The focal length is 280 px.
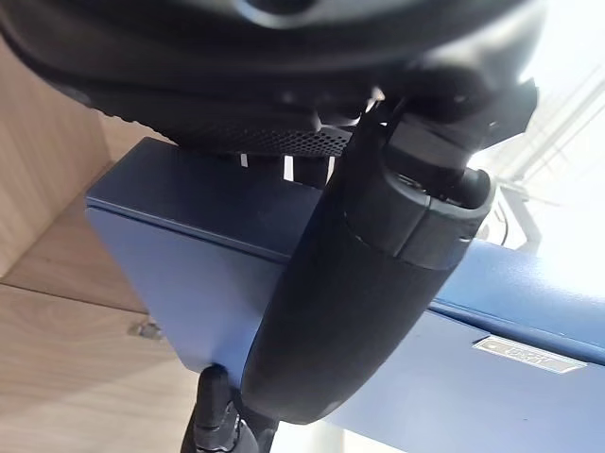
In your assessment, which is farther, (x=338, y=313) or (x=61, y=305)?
(x=61, y=305)

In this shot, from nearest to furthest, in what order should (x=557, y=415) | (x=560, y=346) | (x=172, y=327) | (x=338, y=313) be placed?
(x=338, y=313), (x=560, y=346), (x=557, y=415), (x=172, y=327)

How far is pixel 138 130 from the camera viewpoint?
25.39 inches

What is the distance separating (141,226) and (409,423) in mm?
180

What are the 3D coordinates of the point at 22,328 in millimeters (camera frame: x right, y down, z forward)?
(-475, 144, 450)

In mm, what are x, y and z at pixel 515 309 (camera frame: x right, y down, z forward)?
(60, 20, 83)

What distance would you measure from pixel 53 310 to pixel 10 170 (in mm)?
235

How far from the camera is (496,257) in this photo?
0.094 m

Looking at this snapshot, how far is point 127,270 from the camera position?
4.31 inches

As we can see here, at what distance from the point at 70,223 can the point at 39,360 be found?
0.272 meters

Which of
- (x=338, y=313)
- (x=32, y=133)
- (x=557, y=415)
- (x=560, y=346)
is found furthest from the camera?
(x=32, y=133)

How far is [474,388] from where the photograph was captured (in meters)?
0.114

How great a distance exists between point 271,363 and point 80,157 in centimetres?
72.3

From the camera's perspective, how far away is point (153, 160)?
94 mm

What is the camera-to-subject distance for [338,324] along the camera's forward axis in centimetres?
6.2

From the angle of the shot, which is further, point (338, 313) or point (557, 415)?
point (557, 415)

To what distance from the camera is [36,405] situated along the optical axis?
1.345ft

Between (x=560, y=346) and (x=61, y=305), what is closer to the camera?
(x=560, y=346)

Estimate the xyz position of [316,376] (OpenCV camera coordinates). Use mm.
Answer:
(1, 36, 75)

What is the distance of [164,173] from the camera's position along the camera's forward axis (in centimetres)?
9.2

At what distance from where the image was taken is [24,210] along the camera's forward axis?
474 mm

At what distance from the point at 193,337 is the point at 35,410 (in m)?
0.475

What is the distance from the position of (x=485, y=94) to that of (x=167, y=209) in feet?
0.276
